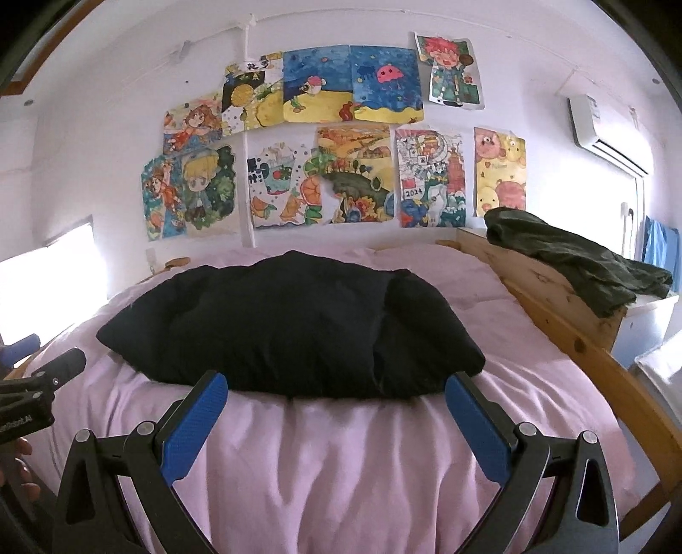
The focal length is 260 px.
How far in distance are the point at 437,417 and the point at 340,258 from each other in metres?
0.64

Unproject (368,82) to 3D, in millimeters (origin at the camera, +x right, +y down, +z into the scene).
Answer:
(113, -769, 703)

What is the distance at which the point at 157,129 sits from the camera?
75.9cm

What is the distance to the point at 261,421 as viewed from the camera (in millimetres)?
233

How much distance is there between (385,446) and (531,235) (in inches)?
24.79

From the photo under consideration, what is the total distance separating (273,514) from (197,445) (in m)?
0.13

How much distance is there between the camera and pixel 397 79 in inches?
27.23

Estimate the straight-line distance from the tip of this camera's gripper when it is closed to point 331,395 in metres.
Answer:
0.14

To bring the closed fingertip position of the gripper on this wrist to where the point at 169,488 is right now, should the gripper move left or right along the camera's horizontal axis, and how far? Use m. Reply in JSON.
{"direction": "left", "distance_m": 0.043}

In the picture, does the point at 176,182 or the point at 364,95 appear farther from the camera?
the point at 176,182

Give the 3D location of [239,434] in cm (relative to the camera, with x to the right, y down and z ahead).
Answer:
(-9.3, 13.2, 21.3)

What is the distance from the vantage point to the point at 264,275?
35.1 centimetres

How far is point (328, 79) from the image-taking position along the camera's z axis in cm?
70.3

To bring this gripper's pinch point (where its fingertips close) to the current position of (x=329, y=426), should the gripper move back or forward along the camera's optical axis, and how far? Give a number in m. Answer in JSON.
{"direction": "forward", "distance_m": 0.099}

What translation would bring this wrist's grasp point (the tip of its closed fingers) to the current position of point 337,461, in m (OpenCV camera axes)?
(0.000, 0.105, 0.063)

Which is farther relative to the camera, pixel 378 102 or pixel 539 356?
pixel 378 102

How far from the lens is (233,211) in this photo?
0.89 meters

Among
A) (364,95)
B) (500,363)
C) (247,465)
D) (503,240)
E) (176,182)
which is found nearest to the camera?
(247,465)

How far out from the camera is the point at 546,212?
0.83 meters

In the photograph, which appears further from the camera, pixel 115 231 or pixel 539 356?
pixel 115 231

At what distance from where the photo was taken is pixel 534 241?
0.48 metres

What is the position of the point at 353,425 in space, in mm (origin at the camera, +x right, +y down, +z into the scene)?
(16, 124, 229)

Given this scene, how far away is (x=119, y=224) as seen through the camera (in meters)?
0.91

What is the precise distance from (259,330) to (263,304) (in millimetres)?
38

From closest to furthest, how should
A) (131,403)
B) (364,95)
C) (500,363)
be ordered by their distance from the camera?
1. (131,403)
2. (500,363)
3. (364,95)

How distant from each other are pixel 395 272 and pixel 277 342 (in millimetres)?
240

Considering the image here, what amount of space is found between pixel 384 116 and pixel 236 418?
955 mm
